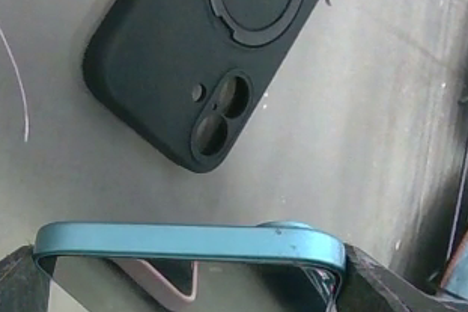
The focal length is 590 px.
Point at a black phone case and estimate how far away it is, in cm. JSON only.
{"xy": [197, 33], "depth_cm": 21.1}
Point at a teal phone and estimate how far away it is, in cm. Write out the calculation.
Location: (241, 297)
Endpoints: (69, 295), (335, 297)
Span in pixels = sqrt((335 - 69)^2 + (297 - 295)^2) = 266 px
Actual span: about 6.8 cm
Depth = focal length * actual span / span in pixels = 590 * 6.8 / 266 = 15.1 cm
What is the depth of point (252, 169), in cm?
26.9
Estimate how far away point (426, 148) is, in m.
0.38
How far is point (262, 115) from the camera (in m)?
0.26
